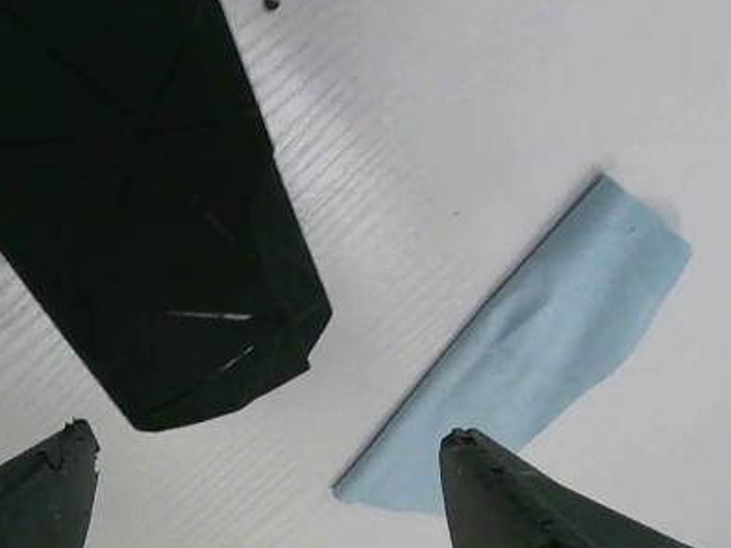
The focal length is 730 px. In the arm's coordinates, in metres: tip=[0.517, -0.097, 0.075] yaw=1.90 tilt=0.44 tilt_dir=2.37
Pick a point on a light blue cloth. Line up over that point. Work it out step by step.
Light blue cloth: at (567, 319)
Where the gripper would land: (200, 310)
Gap right in the picture ≈ 0.118 m
Gap up in the picture ≈ -0.032 m
Picture right, in the arm's axes = (cos(yaw), sin(yaw)) = (cos(1.90), sin(1.90)) = (-0.323, 0.946)
Picture up, in the arm's axes = (-sin(yaw), cos(yaw)) = (-0.946, -0.323)
Move = gap right × picture right + gap up × picture up = 0.118 × (-0.323, 0.946) + (-0.032) × (-0.946, -0.323) = (-0.008, 0.122) m
New position = tip + move = (0.517, -0.097) + (-0.008, 0.122) = (0.509, 0.025) m
Distance to move = √((-0.008)² + 0.122²) = 0.122 m
Lined up before moving (within 0.02 m)? 0.122 ≥ 0.02, so no
